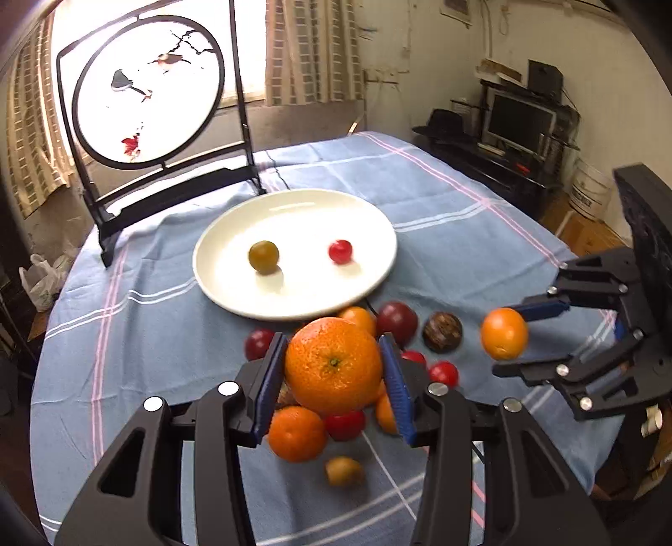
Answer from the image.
Checking: how far is pixel column 324, row 306 from my camera right now in cm?
Answer:
23.2 centimetres
Which object lies further away from the lens, pixel column 437, row 334 or pixel column 132, row 216?
Answer:
pixel column 132, row 216
Could you work out the distance between pixel column 413, row 204 and pixel column 437, row 334 in cm?
Answer:
27.9 centimetres
Pixel column 360, row 232 and pixel column 333, row 122: which is further from the camera?
Answer:
pixel column 333, row 122
